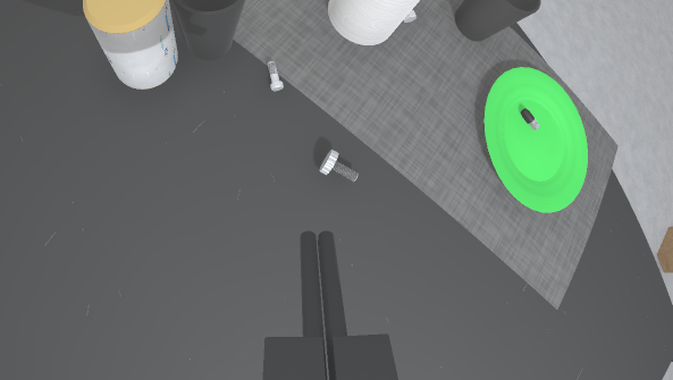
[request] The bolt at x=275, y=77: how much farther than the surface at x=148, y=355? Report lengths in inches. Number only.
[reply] 2.2
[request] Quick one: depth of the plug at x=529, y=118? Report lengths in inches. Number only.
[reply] 18.3
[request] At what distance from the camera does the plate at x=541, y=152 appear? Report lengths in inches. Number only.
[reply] 18.7
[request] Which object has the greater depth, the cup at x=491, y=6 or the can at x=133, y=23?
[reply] cup
